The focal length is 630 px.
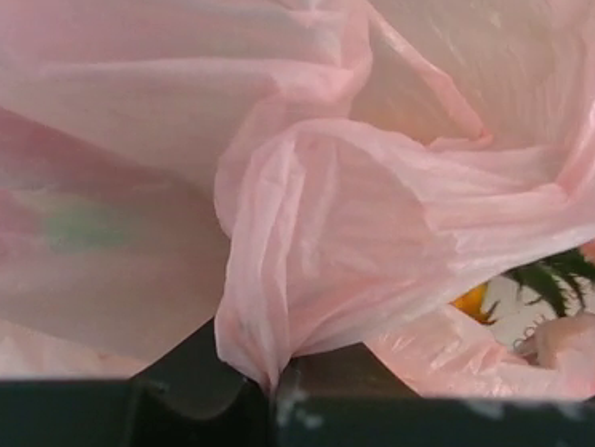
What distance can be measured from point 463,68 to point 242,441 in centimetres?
16.0

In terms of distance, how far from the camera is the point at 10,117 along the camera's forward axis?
184 millimetres

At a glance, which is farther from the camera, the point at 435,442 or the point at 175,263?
the point at 175,263

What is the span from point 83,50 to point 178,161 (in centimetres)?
4.2

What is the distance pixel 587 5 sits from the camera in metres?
0.19

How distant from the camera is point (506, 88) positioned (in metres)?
0.19

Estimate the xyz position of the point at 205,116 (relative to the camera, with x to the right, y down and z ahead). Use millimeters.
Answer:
(-27, -32, 187)

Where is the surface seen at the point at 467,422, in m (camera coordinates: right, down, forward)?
(0.009, 0.011, 0.034)

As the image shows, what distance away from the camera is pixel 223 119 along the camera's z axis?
0.610 ft

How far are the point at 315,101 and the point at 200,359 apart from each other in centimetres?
10.7

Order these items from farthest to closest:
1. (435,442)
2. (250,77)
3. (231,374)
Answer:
(250,77)
(231,374)
(435,442)

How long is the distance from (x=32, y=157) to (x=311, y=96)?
0.09m

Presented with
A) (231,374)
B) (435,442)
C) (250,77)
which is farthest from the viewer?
(250,77)

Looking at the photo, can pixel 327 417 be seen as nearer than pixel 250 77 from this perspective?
Yes

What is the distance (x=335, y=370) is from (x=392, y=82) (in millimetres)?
119

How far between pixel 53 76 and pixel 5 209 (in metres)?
0.04

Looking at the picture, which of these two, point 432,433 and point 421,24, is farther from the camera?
point 421,24

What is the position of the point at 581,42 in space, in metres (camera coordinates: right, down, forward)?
(0.089, -0.056, 0.191)

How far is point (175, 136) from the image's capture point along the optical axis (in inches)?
7.47

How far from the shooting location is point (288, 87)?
17.9 centimetres

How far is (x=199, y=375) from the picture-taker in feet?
0.27

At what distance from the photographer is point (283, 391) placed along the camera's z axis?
0.247 feet

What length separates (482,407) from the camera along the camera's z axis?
0.03m
